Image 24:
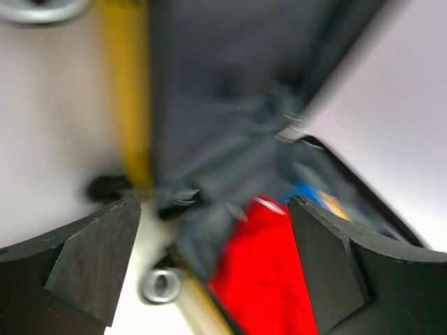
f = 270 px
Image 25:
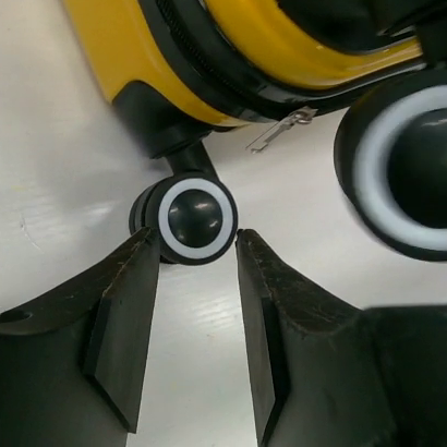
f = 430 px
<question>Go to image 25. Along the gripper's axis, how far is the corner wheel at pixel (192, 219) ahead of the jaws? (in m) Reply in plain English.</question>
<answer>Close to 0.05 meters.</answer>
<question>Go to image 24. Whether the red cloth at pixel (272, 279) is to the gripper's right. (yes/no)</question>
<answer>Yes</answer>
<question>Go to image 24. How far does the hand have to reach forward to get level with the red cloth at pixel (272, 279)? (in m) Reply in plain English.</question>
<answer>0.05 meters along the approach axis.</answer>
